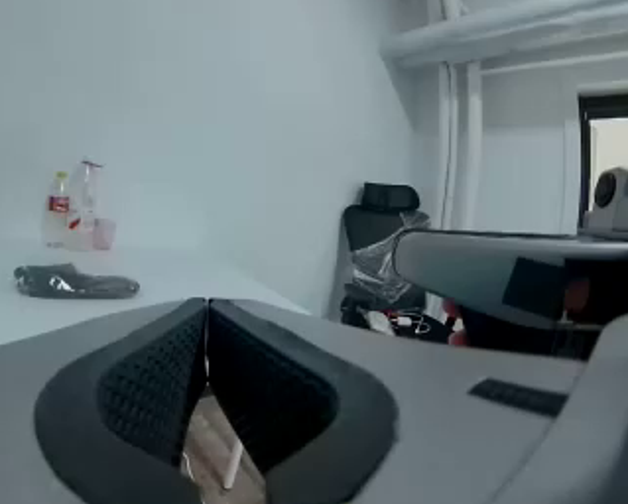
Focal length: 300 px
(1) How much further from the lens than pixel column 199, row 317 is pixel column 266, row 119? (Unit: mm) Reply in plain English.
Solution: Looks like 1137 mm.
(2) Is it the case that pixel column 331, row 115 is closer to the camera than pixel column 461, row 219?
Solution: Yes.
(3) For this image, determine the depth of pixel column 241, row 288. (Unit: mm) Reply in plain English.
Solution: Its depth is about 842 mm.
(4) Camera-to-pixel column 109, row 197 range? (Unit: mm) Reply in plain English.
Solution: 838 mm or so.
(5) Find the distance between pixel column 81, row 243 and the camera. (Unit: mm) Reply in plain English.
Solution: 767 mm from the camera.
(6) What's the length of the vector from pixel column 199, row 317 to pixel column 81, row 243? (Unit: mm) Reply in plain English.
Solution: About 944 mm apart.
